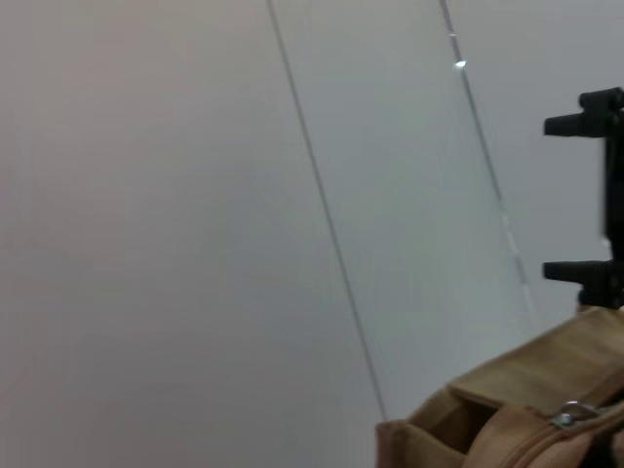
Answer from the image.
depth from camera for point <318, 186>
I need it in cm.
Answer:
Approximately 61.2 cm.
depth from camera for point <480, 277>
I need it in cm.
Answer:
Approximately 83.8 cm.
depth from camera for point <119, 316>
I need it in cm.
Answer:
Approximately 42.1 cm.
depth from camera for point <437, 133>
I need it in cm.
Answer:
Approximately 82.8 cm.
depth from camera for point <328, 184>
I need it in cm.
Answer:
Approximately 62.6 cm.
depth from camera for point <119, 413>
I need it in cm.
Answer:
Approximately 40.8 cm.
